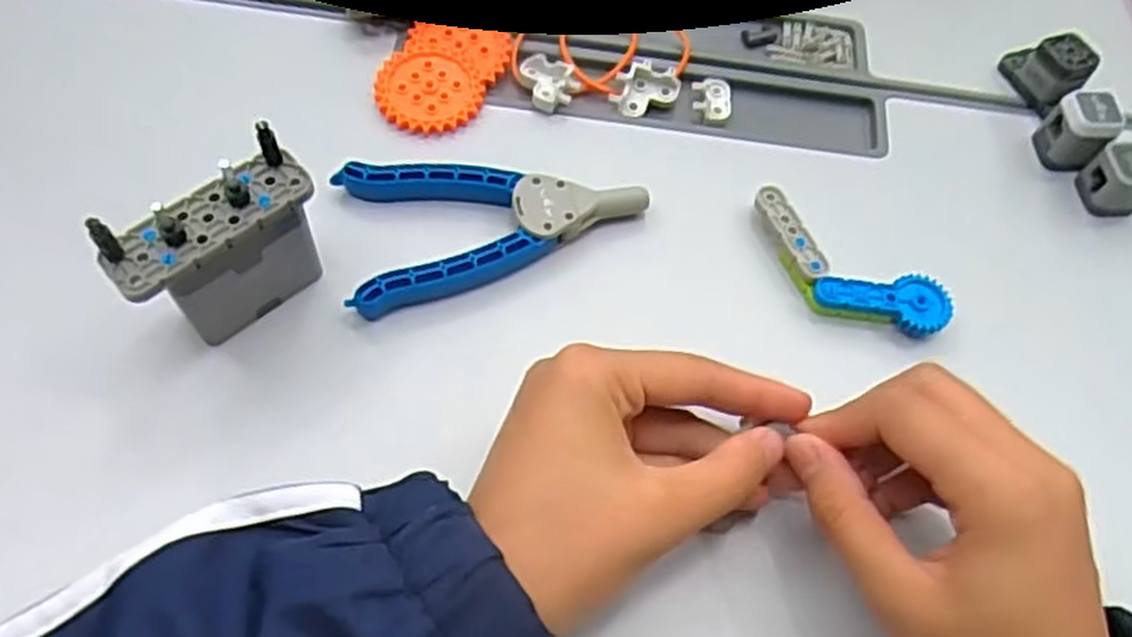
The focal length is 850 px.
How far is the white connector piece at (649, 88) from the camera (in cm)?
41.2
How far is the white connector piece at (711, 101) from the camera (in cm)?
41.9
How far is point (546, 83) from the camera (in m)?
0.41
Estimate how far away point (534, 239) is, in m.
0.36
